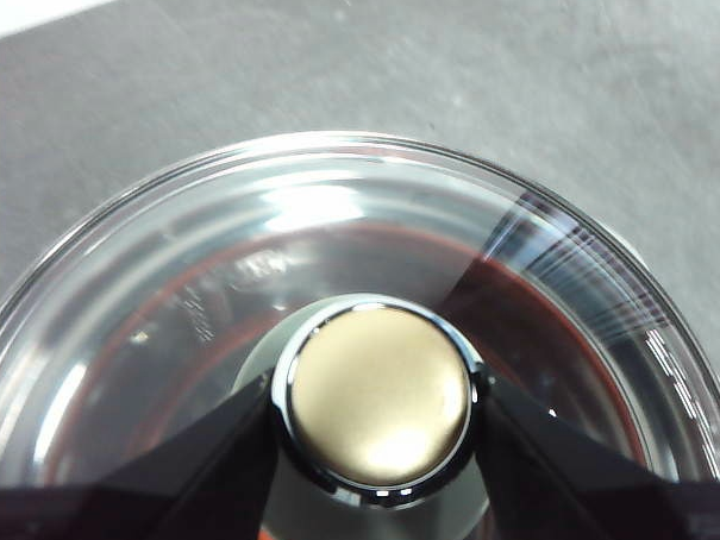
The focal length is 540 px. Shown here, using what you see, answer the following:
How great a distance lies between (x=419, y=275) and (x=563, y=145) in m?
0.300

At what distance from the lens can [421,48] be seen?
1.646 ft

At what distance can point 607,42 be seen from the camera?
525mm

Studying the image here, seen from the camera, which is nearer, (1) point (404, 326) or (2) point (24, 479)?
(1) point (404, 326)

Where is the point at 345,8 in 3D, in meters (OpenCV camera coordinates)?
(-0.014, -0.252, 0.525)

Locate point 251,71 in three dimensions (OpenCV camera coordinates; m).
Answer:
(-0.092, -0.169, 0.466)

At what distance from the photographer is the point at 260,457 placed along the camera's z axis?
11.3cm

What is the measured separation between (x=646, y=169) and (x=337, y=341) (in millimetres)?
415

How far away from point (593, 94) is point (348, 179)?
36.7 cm

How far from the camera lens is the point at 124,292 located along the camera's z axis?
0.195 meters

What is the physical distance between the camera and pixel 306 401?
0.110 meters

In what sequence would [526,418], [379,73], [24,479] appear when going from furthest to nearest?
[379,73], [24,479], [526,418]

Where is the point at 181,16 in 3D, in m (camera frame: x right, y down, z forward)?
(-0.162, -0.232, 0.501)

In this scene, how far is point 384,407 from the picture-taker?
110 mm

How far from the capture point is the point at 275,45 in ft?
1.600

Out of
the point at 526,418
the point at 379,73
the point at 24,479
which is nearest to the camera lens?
the point at 526,418

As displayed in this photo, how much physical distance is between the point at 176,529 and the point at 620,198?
426 millimetres

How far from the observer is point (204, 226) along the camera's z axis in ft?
0.668

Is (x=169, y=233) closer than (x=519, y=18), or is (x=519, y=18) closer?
(x=169, y=233)

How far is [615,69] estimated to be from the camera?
50.3cm

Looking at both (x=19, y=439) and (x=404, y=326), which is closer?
(x=404, y=326)

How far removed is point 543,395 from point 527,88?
0.365 metres

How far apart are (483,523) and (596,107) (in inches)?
16.77
